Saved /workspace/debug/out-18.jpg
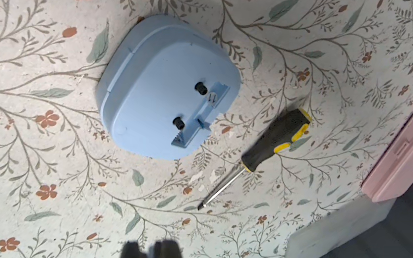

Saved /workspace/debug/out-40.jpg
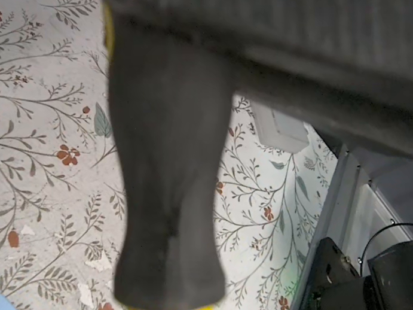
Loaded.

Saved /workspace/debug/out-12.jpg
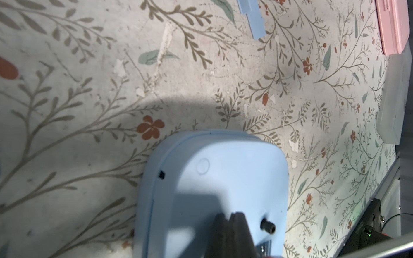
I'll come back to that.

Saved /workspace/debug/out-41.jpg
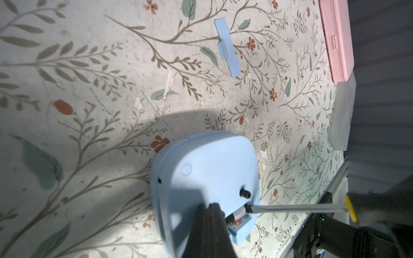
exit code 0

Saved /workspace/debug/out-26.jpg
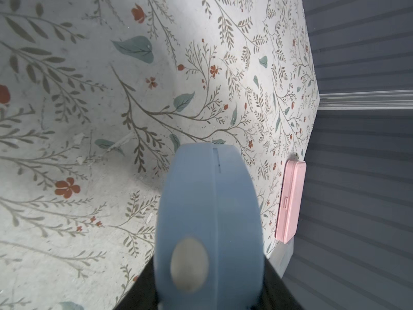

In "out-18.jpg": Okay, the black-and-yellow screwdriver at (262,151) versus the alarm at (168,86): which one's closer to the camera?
The alarm
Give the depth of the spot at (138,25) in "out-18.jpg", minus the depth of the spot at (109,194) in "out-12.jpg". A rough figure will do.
102 millimeters
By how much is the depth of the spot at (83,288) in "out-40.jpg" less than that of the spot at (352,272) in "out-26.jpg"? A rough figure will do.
168 millimeters
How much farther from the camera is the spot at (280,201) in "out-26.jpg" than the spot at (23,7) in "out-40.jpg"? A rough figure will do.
113 millimeters
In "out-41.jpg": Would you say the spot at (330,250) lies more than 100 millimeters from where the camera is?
Yes
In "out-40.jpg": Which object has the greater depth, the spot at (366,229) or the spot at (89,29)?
The spot at (366,229)
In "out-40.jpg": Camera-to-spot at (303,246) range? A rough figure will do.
466 millimeters
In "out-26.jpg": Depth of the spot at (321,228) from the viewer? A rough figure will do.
506 millimeters
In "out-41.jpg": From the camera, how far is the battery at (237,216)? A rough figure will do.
113 millimeters
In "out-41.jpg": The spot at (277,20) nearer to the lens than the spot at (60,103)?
No
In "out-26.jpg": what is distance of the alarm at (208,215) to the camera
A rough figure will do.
69 millimeters
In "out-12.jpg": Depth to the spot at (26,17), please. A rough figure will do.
85 millimeters
